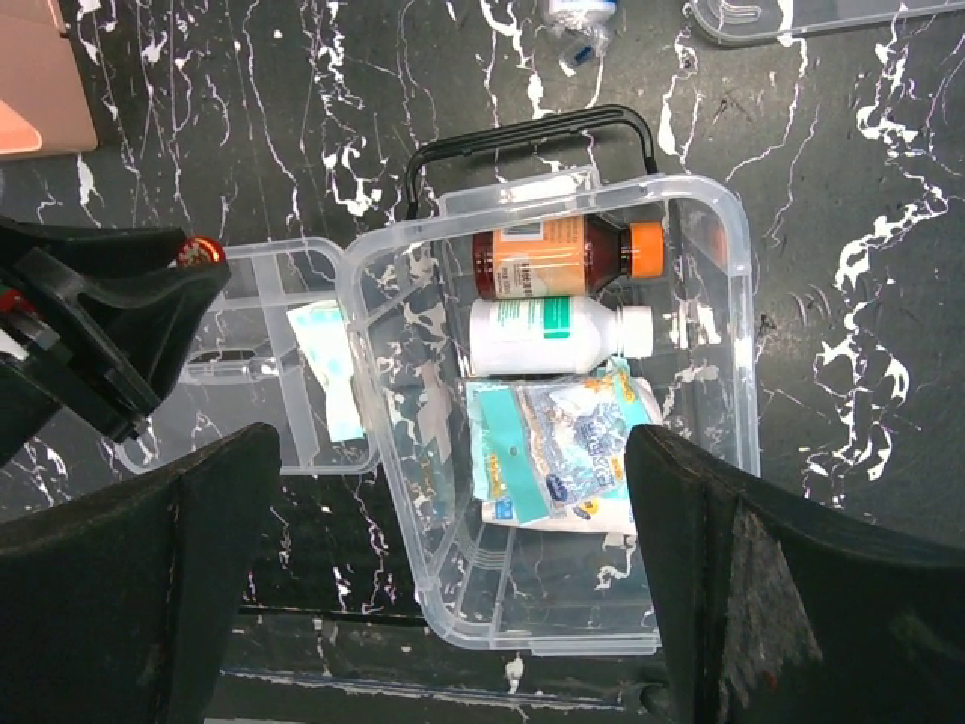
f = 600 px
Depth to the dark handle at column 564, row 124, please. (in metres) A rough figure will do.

About 0.32 metres from the camera.

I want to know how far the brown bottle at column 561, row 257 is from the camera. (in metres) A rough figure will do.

Close to 0.31 metres.

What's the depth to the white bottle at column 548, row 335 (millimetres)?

Close to 322 millimetres.

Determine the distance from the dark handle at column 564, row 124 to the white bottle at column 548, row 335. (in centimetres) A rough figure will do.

About 12 centimetres apart.

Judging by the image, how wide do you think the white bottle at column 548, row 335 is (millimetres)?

42 millimetres

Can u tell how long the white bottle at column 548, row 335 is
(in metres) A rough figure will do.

Approximately 0.10 metres.

